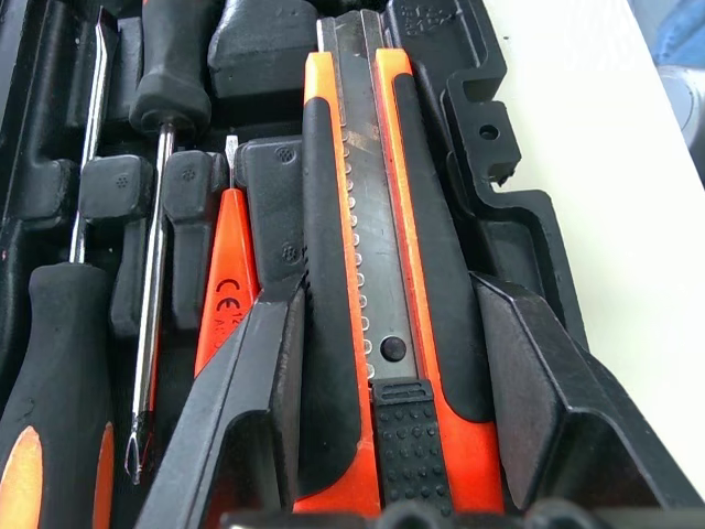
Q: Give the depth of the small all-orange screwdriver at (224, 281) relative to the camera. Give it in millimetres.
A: 104 millimetres
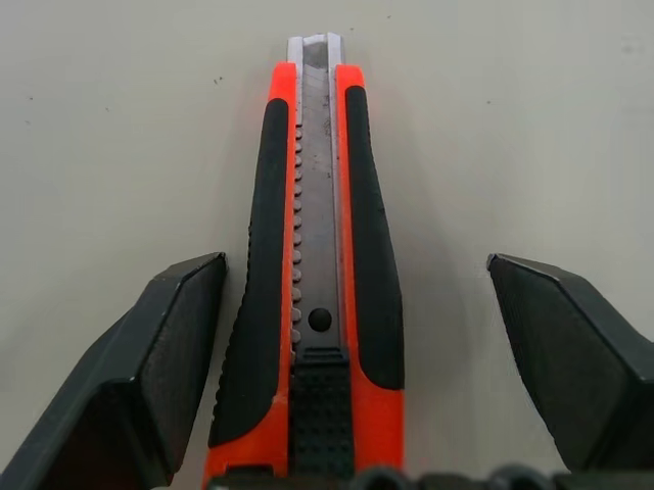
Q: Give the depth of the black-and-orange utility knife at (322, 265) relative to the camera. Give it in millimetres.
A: 91 millimetres
